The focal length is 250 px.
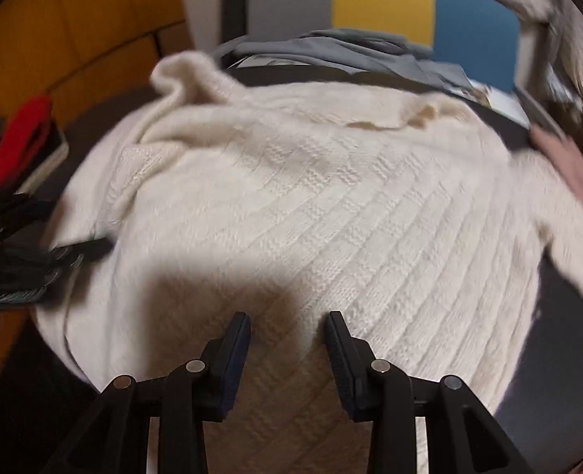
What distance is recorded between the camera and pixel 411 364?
0.097 meters

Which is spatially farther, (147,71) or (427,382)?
(147,71)

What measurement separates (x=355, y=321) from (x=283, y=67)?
1.663 ft

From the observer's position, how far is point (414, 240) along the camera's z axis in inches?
5.36

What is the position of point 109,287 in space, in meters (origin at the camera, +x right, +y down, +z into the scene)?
(-0.110, 0.029, 0.121)

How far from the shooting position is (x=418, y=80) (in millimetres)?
565

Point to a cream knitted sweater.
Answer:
(313, 193)

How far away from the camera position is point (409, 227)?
0.142m

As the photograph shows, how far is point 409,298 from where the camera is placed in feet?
0.380

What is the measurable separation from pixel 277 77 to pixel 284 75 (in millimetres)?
15

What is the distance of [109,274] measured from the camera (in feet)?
0.409

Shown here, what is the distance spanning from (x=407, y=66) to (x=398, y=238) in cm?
80.6

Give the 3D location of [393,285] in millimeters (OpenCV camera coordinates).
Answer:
(52, 24, 119)

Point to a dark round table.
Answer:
(566,313)

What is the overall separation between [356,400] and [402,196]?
5.18 inches

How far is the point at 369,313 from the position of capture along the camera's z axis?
112 millimetres

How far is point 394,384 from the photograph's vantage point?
6.3 cm

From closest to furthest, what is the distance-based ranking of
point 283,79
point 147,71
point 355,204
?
point 355,204 < point 283,79 < point 147,71

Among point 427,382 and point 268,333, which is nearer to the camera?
point 427,382
